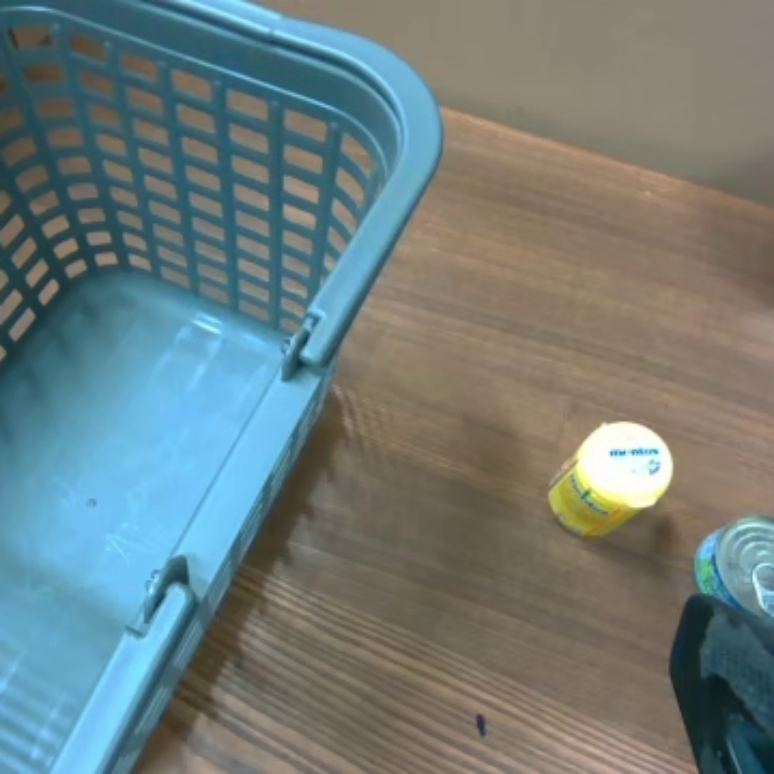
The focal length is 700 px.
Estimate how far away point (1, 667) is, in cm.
44.0
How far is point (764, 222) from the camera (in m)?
0.656
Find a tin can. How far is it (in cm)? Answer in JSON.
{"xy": [613, 476], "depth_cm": 44.2}
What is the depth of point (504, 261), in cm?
63.1
